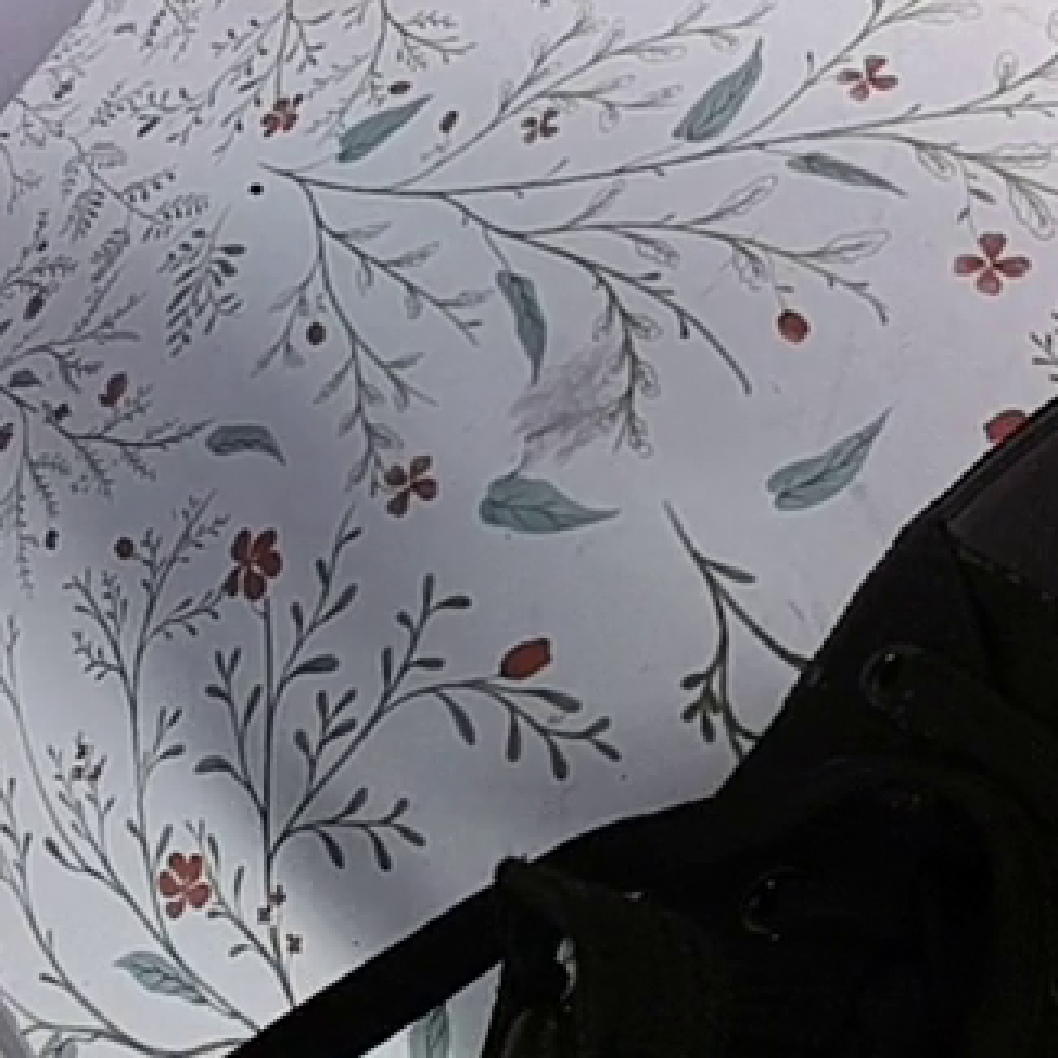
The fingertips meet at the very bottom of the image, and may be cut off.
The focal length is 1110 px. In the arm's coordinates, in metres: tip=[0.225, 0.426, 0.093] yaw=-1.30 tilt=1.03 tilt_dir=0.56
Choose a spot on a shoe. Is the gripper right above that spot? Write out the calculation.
Shoe: pixel (922, 994)
Spot straight below the gripper: (697, 1049)
Gap right in the picture ≈ 0.025 m
Gap up in the picture ≈ 0.003 m
Picture right, in the arm's axes = (cos(yaw), sin(yaw)) = (cos(-1.30), sin(-1.30)) = (0.267, -0.964)
Picture up, in the arm's axes = (-sin(yaw), cos(yaw)) = (0.964, 0.267)
Move = gap right × picture right + gap up × picture up = 0.025 × (0.267, -0.964) + 0.003 × (0.964, 0.267) = (0.010, -0.023) m
Target = tip + move = (0.225, 0.426) + (0.010, -0.023) = (0.235, 0.403) m
Length of the move = √(0.010² + (-0.023)²) = 0.025 m
Lined up (within 0.02 m)? 0.025 ≥ 0.02, so no
